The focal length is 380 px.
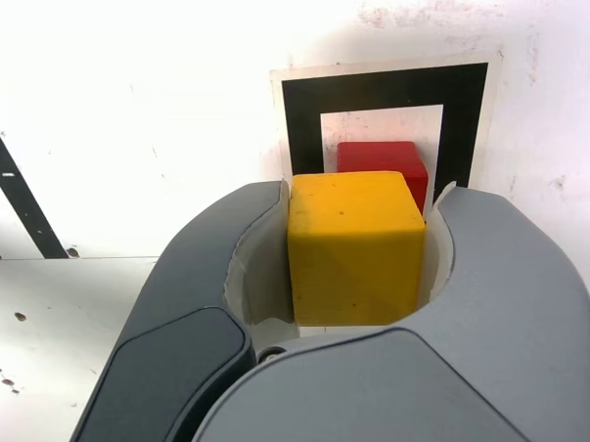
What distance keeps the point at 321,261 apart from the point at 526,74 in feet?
0.480

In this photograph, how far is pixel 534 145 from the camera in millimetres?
199

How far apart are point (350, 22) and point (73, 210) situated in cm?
20.4

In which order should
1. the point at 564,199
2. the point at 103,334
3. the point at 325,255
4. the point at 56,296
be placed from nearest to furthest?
the point at 325,255, the point at 564,199, the point at 56,296, the point at 103,334

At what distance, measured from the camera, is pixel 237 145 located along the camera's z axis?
212 millimetres

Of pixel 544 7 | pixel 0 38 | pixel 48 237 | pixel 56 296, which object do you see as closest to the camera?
pixel 544 7

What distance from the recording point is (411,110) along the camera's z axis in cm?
19.4

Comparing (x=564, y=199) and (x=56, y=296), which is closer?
(x=564, y=199)

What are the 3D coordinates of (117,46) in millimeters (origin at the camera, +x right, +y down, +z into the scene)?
(-88, -87, 186)

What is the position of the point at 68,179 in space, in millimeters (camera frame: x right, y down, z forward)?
(-142, -26, 233)

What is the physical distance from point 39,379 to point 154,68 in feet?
1.139

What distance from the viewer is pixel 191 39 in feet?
0.598

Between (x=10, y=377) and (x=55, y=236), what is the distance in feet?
0.718

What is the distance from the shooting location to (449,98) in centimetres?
18.9

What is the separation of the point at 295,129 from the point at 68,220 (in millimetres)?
167

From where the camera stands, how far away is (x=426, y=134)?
20.0 centimetres

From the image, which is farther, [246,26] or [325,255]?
[246,26]

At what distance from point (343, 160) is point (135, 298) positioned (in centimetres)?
19.9

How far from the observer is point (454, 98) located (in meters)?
0.189

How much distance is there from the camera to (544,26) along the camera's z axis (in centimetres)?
16.9

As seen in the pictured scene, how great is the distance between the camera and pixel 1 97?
8.11 inches

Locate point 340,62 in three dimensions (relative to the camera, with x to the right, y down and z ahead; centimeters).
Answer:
(2.2, -7.6, 18.3)

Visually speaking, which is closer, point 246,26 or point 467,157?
point 246,26
